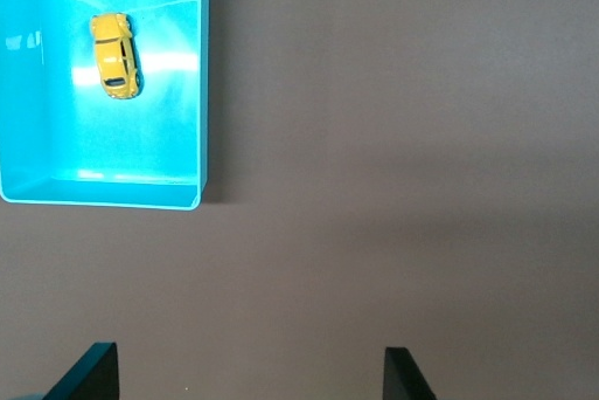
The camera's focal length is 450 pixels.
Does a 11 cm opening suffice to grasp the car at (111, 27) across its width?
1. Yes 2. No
1. Yes
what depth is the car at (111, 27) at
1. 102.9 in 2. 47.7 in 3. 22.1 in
3. 22.1 in
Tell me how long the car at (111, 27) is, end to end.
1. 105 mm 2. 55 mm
1. 105 mm
